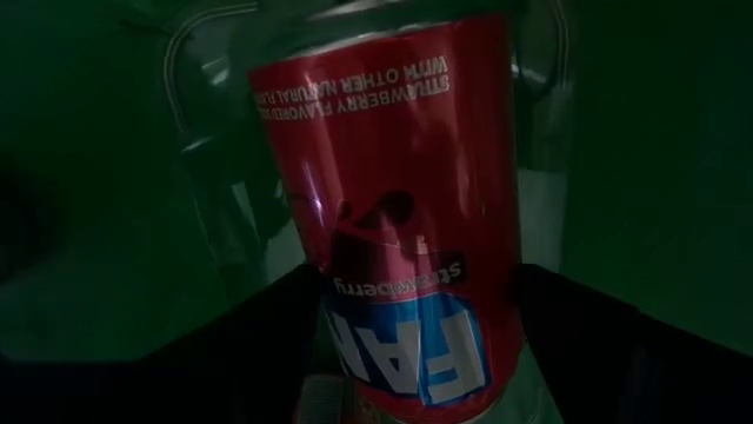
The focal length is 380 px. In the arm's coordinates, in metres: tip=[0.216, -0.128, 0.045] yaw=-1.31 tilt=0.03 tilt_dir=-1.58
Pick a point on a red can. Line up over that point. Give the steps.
Red can: at (400, 224)
Going straight down, the gripper lands at: (414, 281)
Error right in the picture ≈ -0.005 m
Error up in the picture ≈ 0.023 m
Picture right, in the arm's axes = (cos(yaw), sin(yaw)) = (cos(-1.31), sin(-1.31)) = (0.258, -0.966)
Picture up, in the arm's axes = (-sin(yaw), cos(yaw)) = (0.966, 0.258)
Move = error right × picture right + error up × picture up = -0.005 × (0.258, -0.966) + 0.023 × (0.966, 0.258) = (0.021, 0.011) m
New position = tip + move = (0.216, -0.128) + (0.021, 0.011) = (0.237, -0.117) m
Length of the move = √(0.021² + 0.011²) = 0.024 m
Already lined up (within 0.02 m)? 0.024 ≥ 0.02, so no
